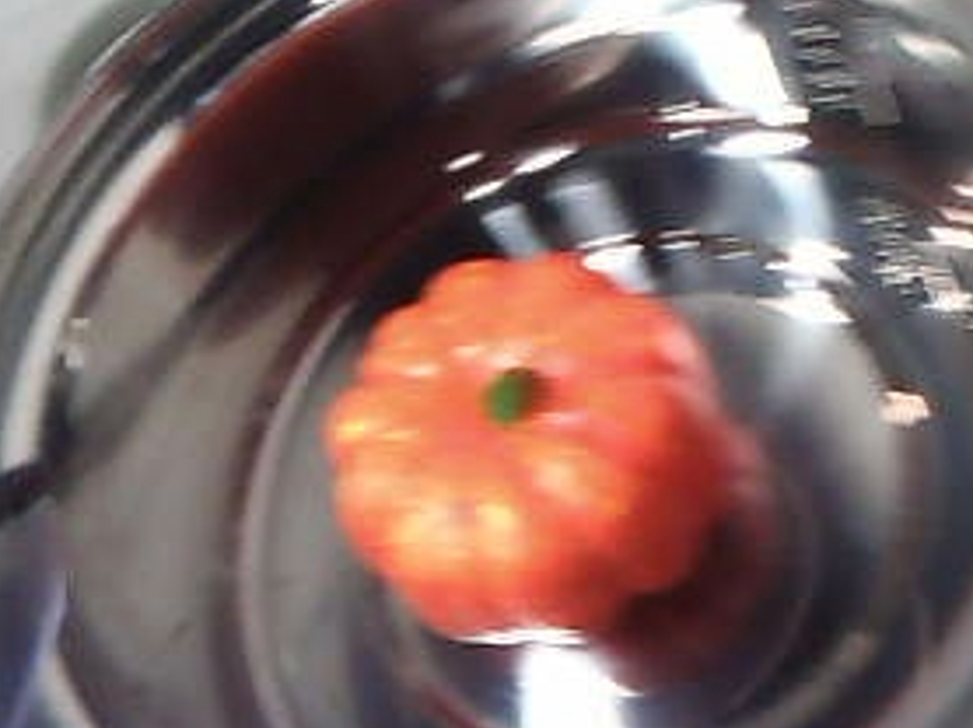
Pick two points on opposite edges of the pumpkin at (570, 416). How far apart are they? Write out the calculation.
Actual size ≈ 7.7 cm
Opposite edges: (394, 594), (671, 316)
Size in pixels = √((671 − 394)² + (594 − 316)²) = 392 px
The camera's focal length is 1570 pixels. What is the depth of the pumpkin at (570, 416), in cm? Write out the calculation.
Distance = focal length × actual size / size in pixels = 1570 × 7.7 / 392 = 30.8 cm
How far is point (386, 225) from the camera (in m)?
0.392
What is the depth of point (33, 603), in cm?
10.0
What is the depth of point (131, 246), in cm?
34.9
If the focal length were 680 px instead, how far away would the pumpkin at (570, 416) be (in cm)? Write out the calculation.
Distance = focal length × actual size / size in pixels = 680 × 7.7 / 392 = 13.4 cm
